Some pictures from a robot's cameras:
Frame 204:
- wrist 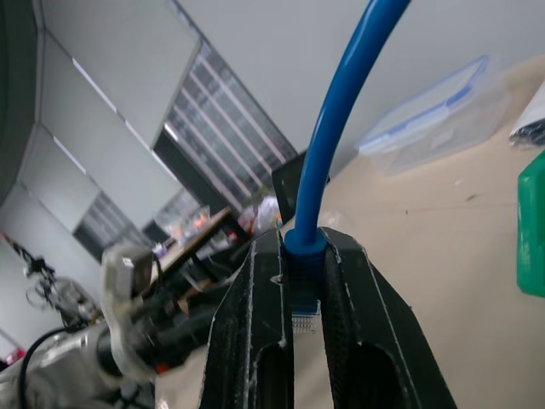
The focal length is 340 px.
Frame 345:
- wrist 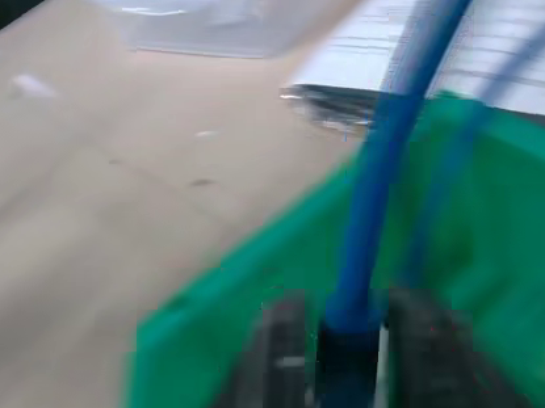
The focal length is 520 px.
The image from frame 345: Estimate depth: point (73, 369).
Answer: around 261 millimetres
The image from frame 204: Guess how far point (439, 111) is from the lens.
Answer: around 403 millimetres
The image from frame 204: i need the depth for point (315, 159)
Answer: around 71 millimetres
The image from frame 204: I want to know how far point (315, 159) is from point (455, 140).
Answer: around 429 millimetres
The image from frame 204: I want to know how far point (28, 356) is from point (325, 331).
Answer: around 330 millimetres
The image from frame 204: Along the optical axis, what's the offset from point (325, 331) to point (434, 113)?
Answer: around 334 millimetres
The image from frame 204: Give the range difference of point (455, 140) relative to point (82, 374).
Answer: around 152 millimetres
